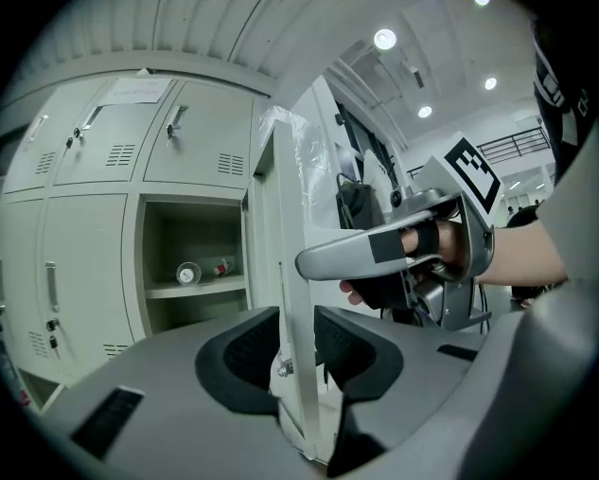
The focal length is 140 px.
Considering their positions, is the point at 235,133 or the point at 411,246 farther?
the point at 235,133

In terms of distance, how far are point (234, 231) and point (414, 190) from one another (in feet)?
2.339

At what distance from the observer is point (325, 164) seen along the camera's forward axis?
0.731m

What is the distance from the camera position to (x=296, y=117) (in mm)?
655

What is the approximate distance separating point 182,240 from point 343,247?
70.8 centimetres

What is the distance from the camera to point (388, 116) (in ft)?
11.079

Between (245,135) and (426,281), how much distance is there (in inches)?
21.42

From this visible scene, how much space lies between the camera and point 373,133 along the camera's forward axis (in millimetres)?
3944

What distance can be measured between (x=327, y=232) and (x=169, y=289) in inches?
17.89

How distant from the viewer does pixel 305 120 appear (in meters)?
0.695

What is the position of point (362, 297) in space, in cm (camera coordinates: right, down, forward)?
(6.6, 6.1, 13.7)

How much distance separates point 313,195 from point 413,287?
56.7 cm

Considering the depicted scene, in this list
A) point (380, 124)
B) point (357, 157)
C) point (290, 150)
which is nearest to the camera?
point (290, 150)

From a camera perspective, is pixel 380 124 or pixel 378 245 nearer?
pixel 378 245

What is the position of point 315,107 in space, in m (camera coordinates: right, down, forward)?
(0.217, -1.796, 1.516)

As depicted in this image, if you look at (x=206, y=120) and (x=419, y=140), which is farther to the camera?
(x=419, y=140)

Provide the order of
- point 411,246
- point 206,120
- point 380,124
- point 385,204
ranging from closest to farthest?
point 411,246, point 206,120, point 385,204, point 380,124

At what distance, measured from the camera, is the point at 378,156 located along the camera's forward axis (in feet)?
12.692

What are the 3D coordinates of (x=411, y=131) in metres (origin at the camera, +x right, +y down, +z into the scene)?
(4.479, -4.353, 4.007)

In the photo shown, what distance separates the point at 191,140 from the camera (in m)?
0.281

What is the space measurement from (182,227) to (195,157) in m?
0.392

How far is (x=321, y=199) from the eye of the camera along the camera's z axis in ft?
2.158

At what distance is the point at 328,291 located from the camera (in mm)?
433
